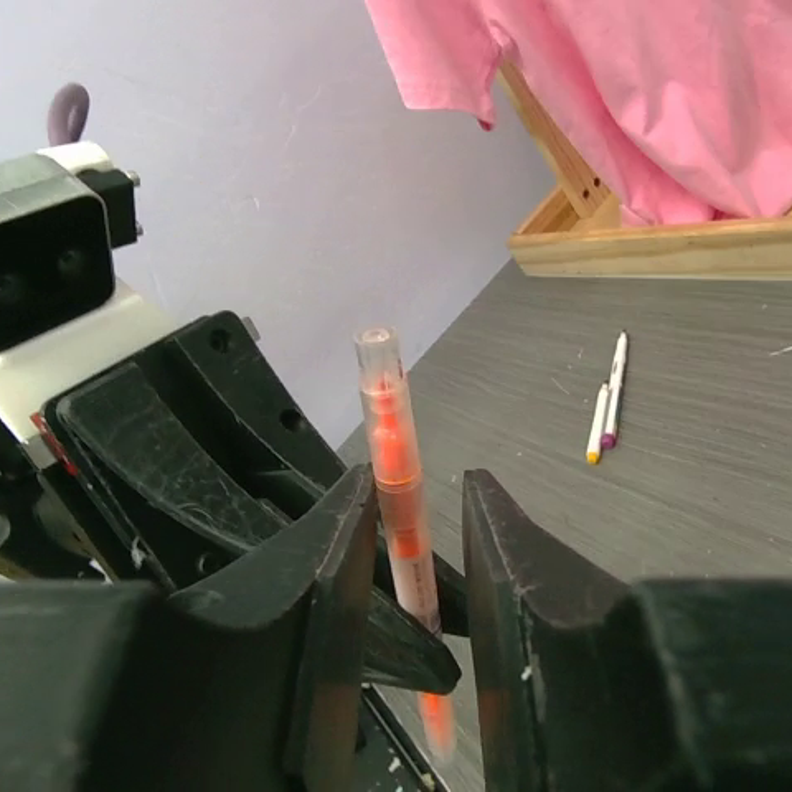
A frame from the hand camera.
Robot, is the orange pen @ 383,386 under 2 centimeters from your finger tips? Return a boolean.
false
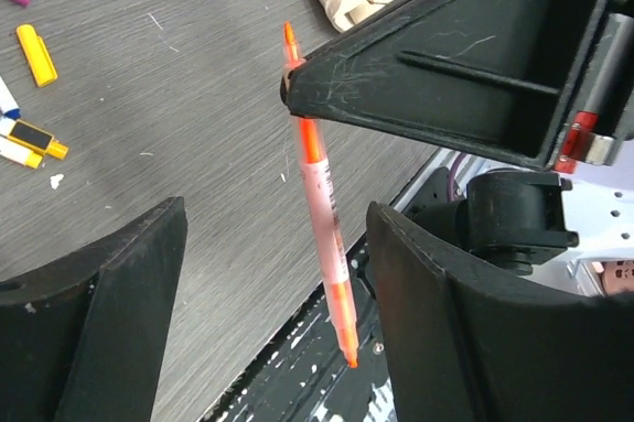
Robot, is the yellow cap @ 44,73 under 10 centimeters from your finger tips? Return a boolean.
false
